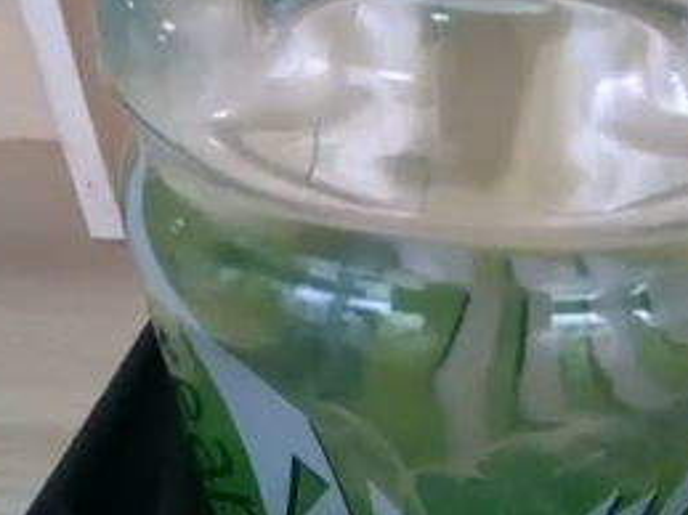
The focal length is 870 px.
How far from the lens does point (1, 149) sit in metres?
0.477

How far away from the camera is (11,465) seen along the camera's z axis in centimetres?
25.8

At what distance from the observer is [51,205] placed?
40.7 centimetres

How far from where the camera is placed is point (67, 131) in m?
0.367

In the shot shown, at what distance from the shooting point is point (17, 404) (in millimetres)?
282

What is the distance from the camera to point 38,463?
10.08 inches

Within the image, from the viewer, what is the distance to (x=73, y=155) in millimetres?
372

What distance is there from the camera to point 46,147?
0.471 meters
